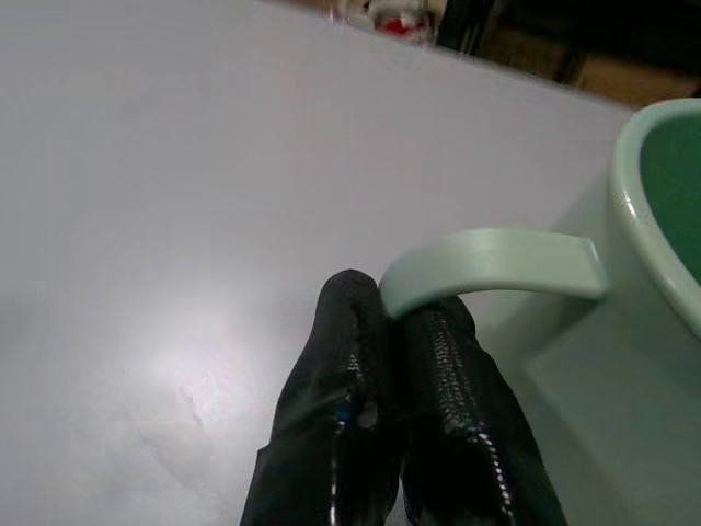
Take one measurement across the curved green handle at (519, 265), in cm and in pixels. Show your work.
True size ≈ 3.8 cm
Endpoints: (381, 278), (598, 258)
Size in the image = √((598 − 381)² + (278 − 258)²) = 218 px
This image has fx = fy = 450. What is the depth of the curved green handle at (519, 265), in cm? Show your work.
Depth = focal length × true size / size in the image = 450 × 3.8 / 218 = 7.8 cm
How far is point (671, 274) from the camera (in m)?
0.07
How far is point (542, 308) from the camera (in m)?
0.09
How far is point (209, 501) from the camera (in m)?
0.12
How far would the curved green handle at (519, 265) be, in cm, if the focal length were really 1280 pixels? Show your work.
Depth = focal length × true size / size in the image = 1280 × 3.8 / 218 = 22.3 cm
